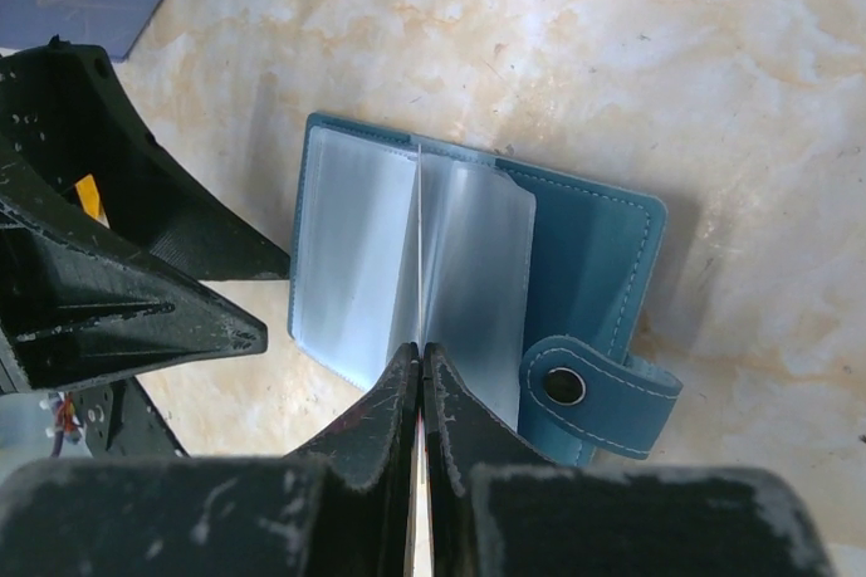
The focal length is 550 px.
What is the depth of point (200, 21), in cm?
27.8
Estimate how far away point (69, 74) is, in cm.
20.5
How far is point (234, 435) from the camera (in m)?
0.314
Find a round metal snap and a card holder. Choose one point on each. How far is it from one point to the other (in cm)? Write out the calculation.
Round metal snap: at (564, 385), depth ≈ 13.8 cm
Card holder: at (598, 397), depth ≈ 13.5 cm
Difference in the image plane ≈ 0.8 cm
Depth difference = 13.8 - 13.5 = 0.3 cm
Straight-line distance = √(difference in the image plane² + depth difference²) = √(0.8² + 0.3²) = 0.9 cm
